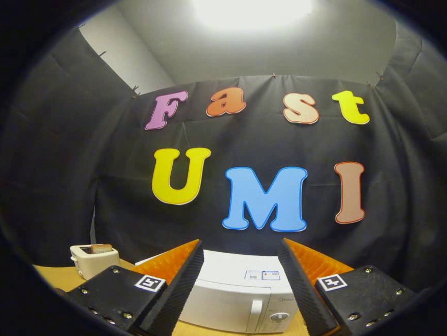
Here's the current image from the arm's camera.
**Question:** So how far away from us is the small sticker at 265,276 in this picture (cm)?
**Answer:** around 31.9 cm

**Question:** Find the distance between pixel 246,166 and the camera. I need it in cm.
**Answer:** around 67.1 cm

**Question:** Tell me how far into the scene pixel 297,180 sits, measured from the camera. I need it in cm.
**Answer:** around 59.2 cm

**Question:** Work out how far the square printed marker at 149,282 is from the camera's viewpoint. I need it in cm.
**Answer:** around 6.6 cm

**Question:** Pick the farther one: pixel 143,114 or the microwave at 240,296.
**Answer:** pixel 143,114

**Question:** How far is pixel 274,50 from where the picture was taken (cm)?
**Answer:** around 140.3 cm

